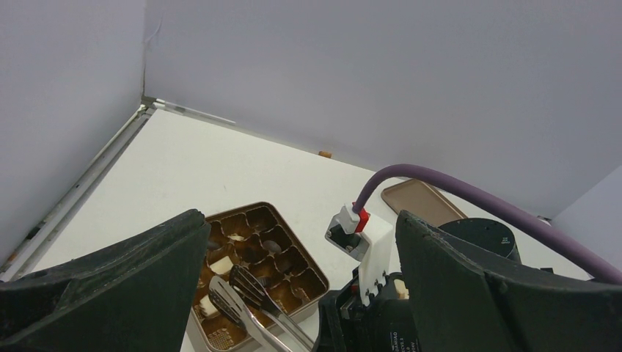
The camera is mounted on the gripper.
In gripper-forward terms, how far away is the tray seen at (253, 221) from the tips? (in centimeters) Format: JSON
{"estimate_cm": 18.8}
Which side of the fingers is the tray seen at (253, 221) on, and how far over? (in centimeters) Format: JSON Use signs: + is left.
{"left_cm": 8.7}
